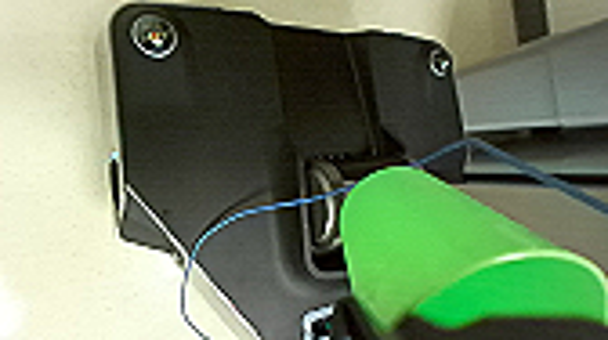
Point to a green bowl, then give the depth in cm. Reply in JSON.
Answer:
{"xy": [454, 255], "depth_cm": 14.2}

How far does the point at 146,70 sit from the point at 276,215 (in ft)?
0.849

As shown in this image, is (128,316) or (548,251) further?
(128,316)

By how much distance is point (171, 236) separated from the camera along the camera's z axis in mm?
421

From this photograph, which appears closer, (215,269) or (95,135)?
(215,269)

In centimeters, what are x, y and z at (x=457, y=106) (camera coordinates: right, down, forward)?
(32.8, -13.5, 69.8)

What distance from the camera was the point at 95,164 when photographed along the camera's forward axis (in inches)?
26.06

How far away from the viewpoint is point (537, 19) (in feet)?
4.134

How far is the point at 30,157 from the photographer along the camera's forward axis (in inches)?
24.33

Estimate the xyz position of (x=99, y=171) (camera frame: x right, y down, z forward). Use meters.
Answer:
(-0.414, 0.004, 0.664)

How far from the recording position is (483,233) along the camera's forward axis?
0.149 metres

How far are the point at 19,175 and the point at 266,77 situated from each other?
510mm

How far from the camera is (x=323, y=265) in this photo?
488 millimetres

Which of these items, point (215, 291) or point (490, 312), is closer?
point (490, 312)

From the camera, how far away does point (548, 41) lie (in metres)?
0.832

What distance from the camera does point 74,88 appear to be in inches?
25.56

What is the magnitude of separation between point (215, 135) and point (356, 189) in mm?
290

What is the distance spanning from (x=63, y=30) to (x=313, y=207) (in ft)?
2.014
